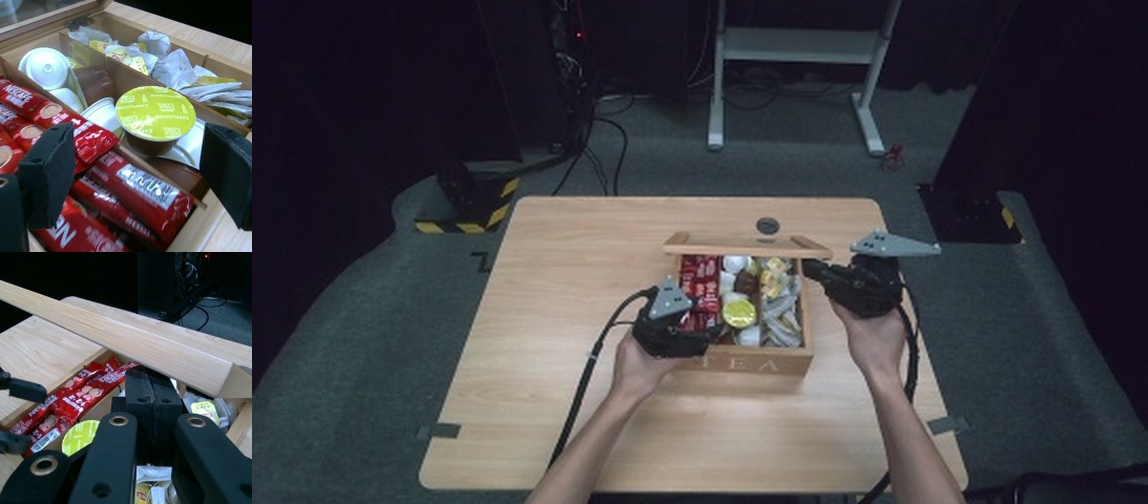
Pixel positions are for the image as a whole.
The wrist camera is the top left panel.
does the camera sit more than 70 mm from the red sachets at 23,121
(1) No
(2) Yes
2
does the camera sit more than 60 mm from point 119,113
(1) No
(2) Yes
2
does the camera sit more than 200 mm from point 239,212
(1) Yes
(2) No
2
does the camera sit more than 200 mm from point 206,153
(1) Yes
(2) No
2
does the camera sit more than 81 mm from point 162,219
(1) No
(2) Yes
2
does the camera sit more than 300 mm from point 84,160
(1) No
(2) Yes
1
